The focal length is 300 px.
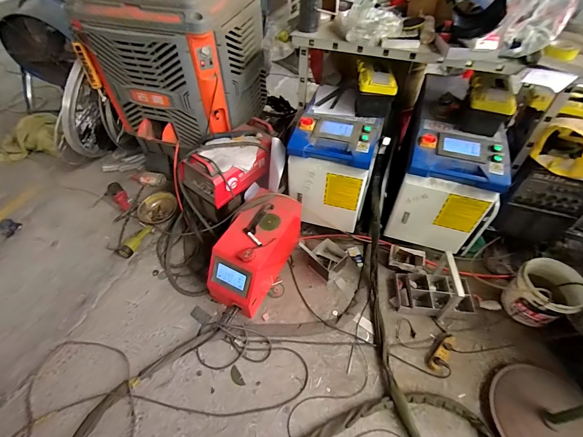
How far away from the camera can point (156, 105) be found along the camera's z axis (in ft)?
5.62

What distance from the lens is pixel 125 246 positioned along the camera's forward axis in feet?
5.93

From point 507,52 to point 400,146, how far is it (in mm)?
1091

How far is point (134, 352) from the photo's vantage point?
1.45 meters

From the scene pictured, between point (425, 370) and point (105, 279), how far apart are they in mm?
1757

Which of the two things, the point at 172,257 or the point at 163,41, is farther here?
the point at 172,257

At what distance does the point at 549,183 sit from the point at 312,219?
120.3 cm

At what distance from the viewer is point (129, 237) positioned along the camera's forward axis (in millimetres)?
1909

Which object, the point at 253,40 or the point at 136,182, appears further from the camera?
the point at 136,182

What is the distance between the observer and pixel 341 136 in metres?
1.46

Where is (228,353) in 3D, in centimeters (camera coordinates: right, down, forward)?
(-30.7, 66.0, 144.7)

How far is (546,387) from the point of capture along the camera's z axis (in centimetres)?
126.1

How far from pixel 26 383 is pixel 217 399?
0.88m

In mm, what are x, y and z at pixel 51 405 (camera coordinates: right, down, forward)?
(-1053, 818, 1303)

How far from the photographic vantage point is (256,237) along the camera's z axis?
1459 mm

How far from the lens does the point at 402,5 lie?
1.54 m

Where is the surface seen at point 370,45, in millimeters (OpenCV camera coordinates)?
(360, -785, 1353)

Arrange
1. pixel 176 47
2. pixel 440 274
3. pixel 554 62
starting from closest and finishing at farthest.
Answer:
pixel 554 62
pixel 176 47
pixel 440 274

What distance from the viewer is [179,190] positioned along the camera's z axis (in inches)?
72.10

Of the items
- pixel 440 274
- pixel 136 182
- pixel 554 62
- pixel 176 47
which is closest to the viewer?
pixel 554 62

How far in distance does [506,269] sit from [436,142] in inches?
37.70

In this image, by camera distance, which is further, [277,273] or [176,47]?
[277,273]

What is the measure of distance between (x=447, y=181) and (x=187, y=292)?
1.46 metres
